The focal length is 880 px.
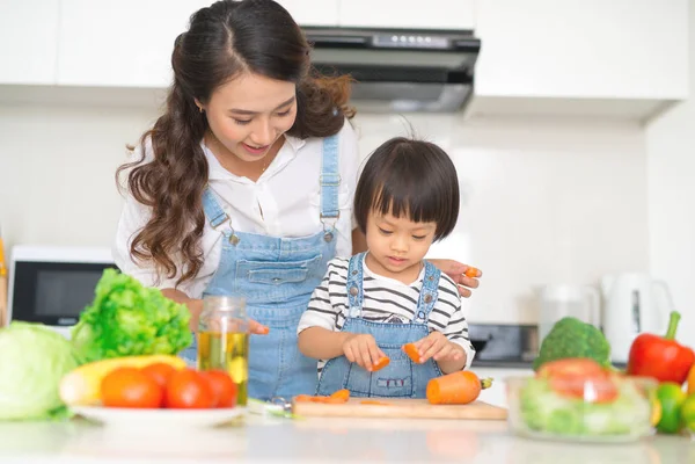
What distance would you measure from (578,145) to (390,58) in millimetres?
788

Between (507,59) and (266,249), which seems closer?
(266,249)

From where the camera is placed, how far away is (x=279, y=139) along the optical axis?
1.77 metres

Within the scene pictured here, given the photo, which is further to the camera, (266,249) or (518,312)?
(518,312)

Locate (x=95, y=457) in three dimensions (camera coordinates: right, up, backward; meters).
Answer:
(-0.21, -0.19, -0.74)

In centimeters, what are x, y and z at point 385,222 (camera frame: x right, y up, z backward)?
(6, 2, -151)

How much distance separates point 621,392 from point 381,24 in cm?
195

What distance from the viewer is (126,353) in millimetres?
1022

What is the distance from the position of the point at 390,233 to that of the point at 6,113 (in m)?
2.03

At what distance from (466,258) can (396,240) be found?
153 centimetres

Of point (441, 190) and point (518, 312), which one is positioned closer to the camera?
point (441, 190)

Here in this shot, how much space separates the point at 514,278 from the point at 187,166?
5.28 feet

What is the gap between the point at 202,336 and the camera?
1.09 metres

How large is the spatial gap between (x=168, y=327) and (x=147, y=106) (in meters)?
2.08

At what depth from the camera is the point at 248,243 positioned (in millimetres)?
1706

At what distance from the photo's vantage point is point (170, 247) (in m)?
1.64

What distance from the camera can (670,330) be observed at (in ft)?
3.72

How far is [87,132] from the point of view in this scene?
3.04 meters

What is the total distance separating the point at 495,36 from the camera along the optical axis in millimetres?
2682

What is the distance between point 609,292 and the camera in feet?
9.19

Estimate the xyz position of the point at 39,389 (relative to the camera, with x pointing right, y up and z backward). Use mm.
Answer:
(-347, -177, -992)
